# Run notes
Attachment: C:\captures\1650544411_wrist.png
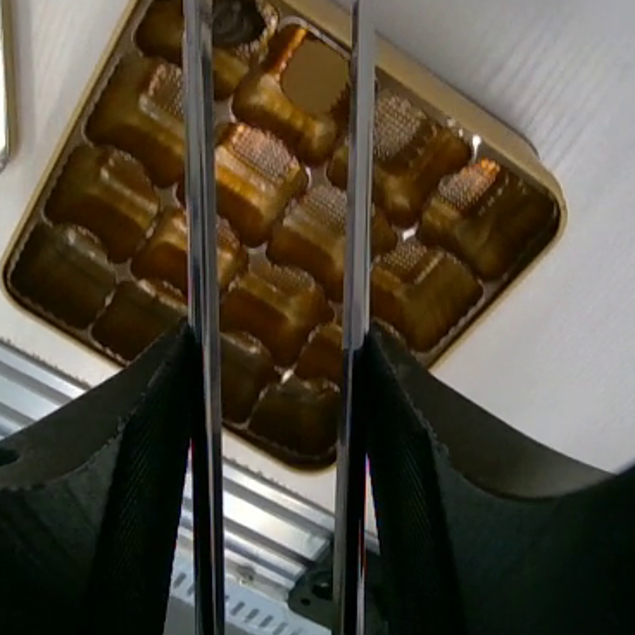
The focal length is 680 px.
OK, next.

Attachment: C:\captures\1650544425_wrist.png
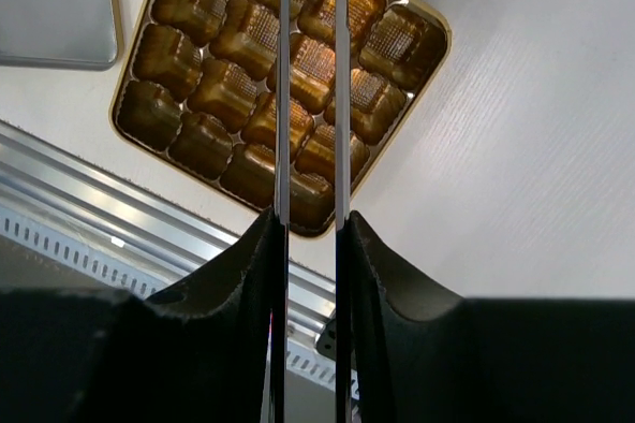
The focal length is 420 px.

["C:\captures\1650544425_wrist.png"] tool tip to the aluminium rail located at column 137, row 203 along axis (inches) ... 5.6
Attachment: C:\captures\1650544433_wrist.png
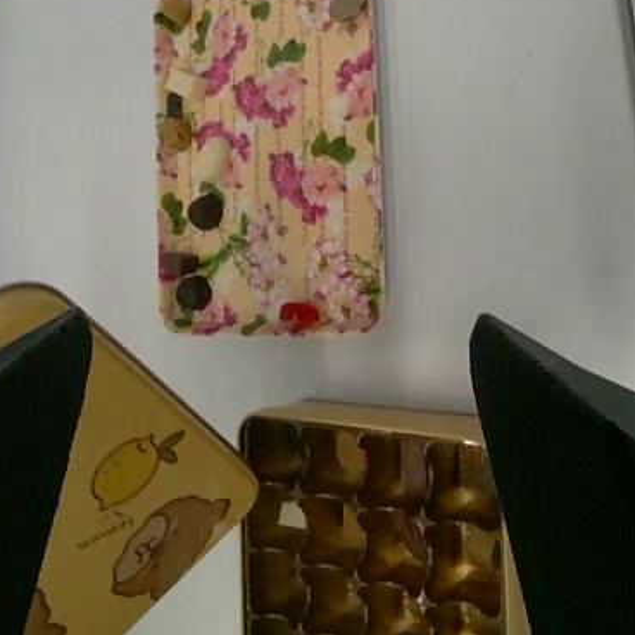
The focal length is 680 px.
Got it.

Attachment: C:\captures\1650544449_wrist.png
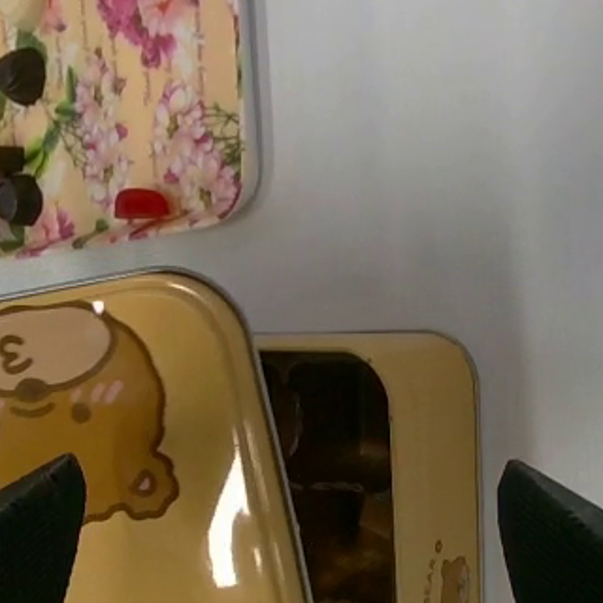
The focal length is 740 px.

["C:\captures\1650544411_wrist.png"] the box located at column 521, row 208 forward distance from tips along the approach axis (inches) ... 4.3
